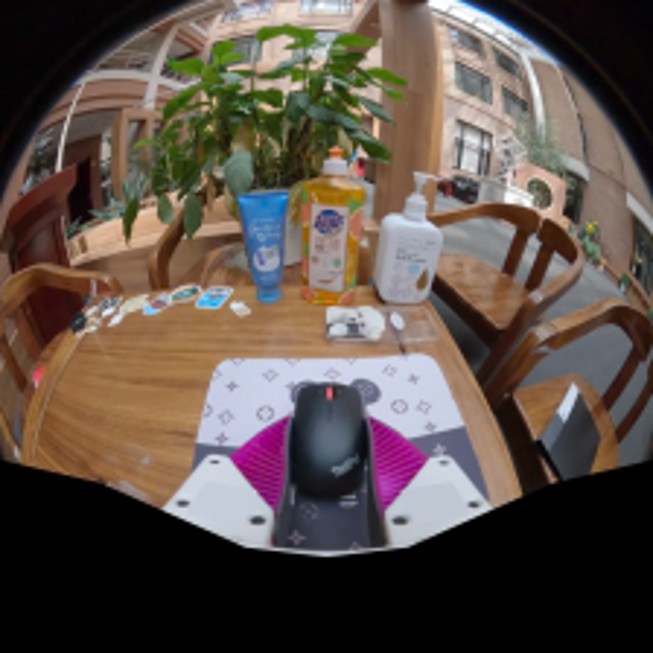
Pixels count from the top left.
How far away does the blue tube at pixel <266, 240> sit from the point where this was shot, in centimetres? 32.2 centimetres.
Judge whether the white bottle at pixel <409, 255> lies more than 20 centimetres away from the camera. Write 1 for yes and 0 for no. 1
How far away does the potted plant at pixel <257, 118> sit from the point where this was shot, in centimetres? 54.7 centimetres.
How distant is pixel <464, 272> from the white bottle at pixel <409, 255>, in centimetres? 75.3 centimetres.
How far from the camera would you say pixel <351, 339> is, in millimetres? 313 millimetres.
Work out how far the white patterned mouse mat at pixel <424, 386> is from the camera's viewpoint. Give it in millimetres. 259 millimetres.
